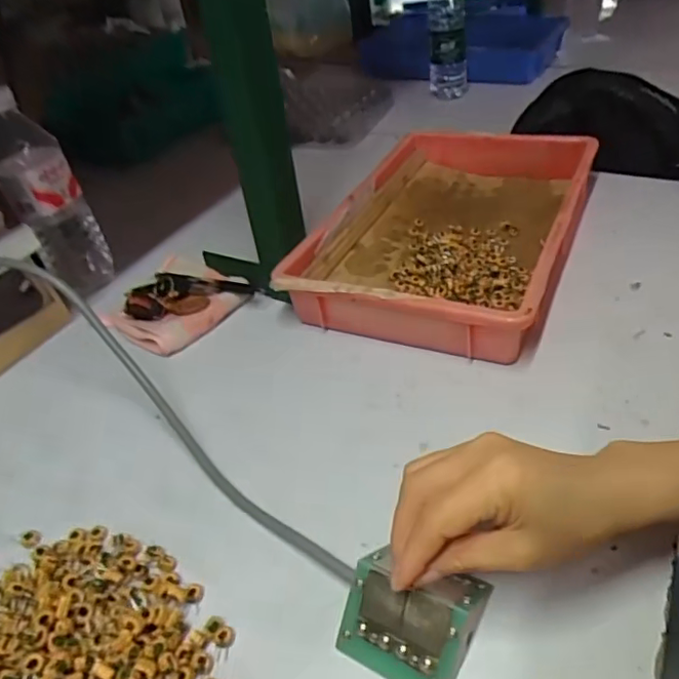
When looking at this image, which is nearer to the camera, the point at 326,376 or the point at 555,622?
the point at 555,622

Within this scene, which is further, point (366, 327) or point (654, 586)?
point (366, 327)

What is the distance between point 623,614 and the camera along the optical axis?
0.322 m

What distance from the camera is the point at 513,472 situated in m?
0.280

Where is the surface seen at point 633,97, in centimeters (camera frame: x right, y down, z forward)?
(35.7, -29.4, 66.8)

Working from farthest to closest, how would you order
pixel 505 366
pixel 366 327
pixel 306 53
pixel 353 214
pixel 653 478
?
pixel 306 53 > pixel 353 214 > pixel 366 327 > pixel 505 366 > pixel 653 478

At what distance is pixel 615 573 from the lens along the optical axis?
0.339 meters

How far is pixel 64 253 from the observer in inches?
26.13

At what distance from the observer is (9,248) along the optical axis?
0.508 meters

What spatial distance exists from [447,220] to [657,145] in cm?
28.3

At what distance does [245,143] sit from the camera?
55.2cm

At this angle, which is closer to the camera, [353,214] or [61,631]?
[61,631]

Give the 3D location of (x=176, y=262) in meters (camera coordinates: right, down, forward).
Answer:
(-0.186, -0.090, 0.666)

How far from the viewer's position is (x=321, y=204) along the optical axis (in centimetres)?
99.2

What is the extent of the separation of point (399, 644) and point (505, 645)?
0.195 feet

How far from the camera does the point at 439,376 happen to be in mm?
495

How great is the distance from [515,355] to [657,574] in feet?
0.648

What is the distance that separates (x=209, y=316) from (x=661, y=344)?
429 millimetres

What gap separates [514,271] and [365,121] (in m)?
0.523

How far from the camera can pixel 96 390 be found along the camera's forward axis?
55.2cm

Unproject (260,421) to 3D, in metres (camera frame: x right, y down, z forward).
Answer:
(-0.066, 0.068, 0.487)

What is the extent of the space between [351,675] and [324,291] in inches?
11.85

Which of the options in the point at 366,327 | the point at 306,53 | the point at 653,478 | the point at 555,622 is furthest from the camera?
the point at 306,53
